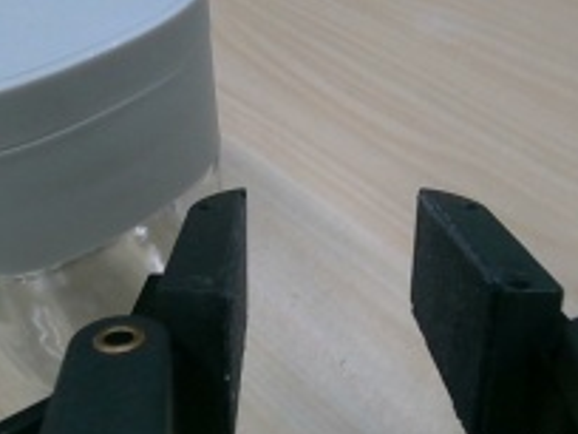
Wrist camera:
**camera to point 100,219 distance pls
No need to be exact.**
around 13 centimeters

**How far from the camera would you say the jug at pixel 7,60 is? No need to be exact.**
around 10 centimeters

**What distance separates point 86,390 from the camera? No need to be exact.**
around 6 centimeters

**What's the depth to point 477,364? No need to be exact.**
around 8 centimeters

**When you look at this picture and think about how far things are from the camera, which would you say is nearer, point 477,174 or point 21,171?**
point 21,171

